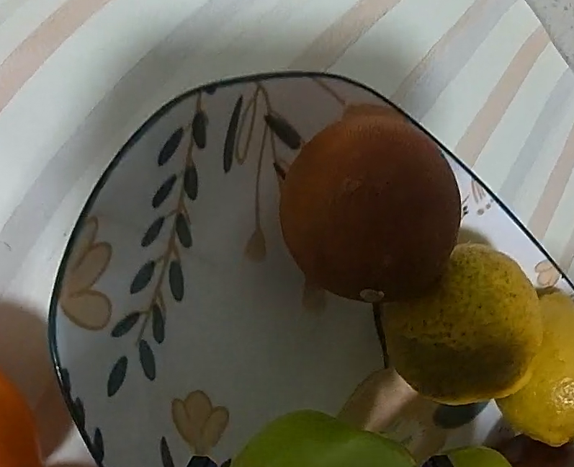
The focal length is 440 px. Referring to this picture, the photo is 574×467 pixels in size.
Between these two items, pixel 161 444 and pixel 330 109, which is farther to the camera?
pixel 330 109

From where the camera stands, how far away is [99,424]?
107mm

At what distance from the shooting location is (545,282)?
18.4 centimetres

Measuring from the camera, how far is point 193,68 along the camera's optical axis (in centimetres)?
15.0

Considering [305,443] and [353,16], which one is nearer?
[305,443]

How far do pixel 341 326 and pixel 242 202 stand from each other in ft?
0.191

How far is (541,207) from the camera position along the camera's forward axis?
0.220 m

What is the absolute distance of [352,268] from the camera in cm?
11.4

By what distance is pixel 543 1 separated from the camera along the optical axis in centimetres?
21.5

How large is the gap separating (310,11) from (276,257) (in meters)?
0.105

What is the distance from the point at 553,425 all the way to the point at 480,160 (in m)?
0.127

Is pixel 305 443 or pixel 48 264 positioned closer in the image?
pixel 305 443

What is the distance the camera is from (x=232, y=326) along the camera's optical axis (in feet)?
0.471

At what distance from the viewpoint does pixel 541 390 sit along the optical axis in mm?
144

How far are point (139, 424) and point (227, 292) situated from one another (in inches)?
2.01

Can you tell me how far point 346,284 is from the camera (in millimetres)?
118

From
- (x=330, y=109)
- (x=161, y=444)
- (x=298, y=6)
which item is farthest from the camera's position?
(x=298, y=6)

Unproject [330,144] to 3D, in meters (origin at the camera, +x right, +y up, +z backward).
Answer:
(0.011, 0.024, -0.115)

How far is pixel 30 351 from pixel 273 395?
0.283 ft

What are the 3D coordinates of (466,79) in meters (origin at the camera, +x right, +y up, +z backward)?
(0.086, 0.081, -0.200)

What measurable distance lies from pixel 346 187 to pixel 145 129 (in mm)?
56

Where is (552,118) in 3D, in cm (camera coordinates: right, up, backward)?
(15.6, 8.0, -22.9)

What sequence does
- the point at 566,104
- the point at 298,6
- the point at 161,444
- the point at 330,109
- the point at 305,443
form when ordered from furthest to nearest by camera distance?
the point at 566,104
the point at 298,6
the point at 330,109
the point at 161,444
the point at 305,443
